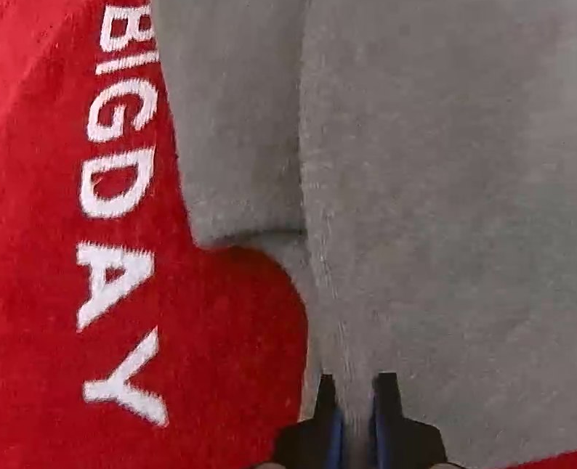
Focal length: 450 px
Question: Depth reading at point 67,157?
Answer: 18.5 centimeters

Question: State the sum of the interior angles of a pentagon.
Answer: 540 degrees

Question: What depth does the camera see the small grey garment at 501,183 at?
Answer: 15.5 centimeters

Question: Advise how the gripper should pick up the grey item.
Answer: Pinch a single edge or fold of the fabric gently and lift slowly so it doesn't bunch up.

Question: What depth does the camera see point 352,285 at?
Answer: 14.8 centimeters

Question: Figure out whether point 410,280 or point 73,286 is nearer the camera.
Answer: Point 410,280

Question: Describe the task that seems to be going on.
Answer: The gripper seems to be handling a piece of clothing, perhaps to fold or straighten it.

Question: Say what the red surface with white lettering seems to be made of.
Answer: It seems to be made of a soft woven or knitted fabric, like a towel or blanket.

